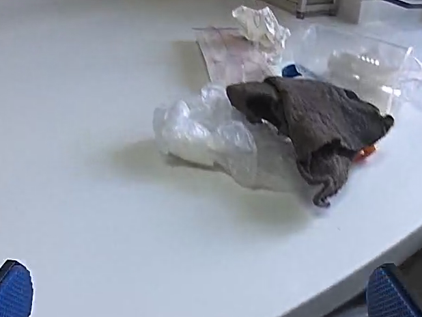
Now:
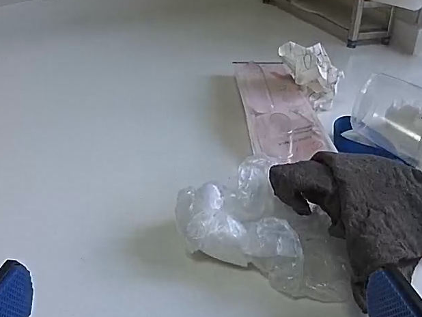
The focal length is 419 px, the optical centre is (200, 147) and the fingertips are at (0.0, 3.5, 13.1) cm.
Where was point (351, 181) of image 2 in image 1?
[291, 91]
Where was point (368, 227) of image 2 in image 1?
[306, 119]
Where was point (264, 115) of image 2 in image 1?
[222, 62]
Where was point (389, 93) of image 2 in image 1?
[329, 43]
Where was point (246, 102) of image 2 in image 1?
[206, 55]
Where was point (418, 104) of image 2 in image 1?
[355, 51]
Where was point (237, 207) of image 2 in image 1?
[201, 117]
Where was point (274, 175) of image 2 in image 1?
[230, 90]
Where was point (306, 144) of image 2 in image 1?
[257, 77]
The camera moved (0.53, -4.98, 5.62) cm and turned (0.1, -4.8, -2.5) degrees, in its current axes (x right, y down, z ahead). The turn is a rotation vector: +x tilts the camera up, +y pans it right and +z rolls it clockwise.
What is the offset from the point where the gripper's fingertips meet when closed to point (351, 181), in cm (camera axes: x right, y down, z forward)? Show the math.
Match in image 1: (291, 91)
Lens distortion: small
With the camera's turn undone = (291, 91) rotated by (-0.1, 4.8, 2.5) degrees = (331, 95)
Shift in y = 95 - 181 = -86 px
Pixels from centre = 95 - 147 = -52 px
Depth = (focal length * move down - pixels from centre * move ahead) / shift = (419 * (-4.98) - (-52) * 5.62) / (-86) = (-2086.62 - (-292.24)) / (-86) = -1794.38 / (-86) = 20.9 cm
Right of the camera ~ 7.9 cm
Down from the camera ~ 1.8 cm
Offset = (right, down, depth) - fingertips = (7.9, 1.8, 20.9) - (0.0, 3.5, 13.1) = (7.9, -1.7, 7.8) cm
Between the fingers? no
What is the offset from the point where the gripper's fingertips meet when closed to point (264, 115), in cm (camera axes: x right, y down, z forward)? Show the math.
Match in image 1: (222, 62)
Lens distortion: small
With the camera's turn undone = (222, 62) rotated by (-0.1, 4.8, 2.5) degrees = (261, 64)
Shift in y = 64 - 115 = -51 px
Pixels from centre = 64 - 147 = -83 px
Depth = (focal length * move down - pixels from centre * move ahead) / shift = (419 * (-4.98) - (-83) * 5.62) / (-51) = (-2086.62 - (-466.46)) / (-51) = -1620.16 / (-51) = 31.8 cm
Right of the camera = (x - centre x) * depth / focal length = (264 - 200) * 31.8 / 419 = 4.9 cm
Down from the camera = (y - centre y) * depth / focal length = (115 - 147) * 31.8 / 419 = -2.4 cm
Offset = (right, down, depth) - fingertips = (4.9, -2.4, 31.8) - (0.0, 3.5, 13.1) = (4.9, -5.9, 18.7) cm
Between the fingers? no
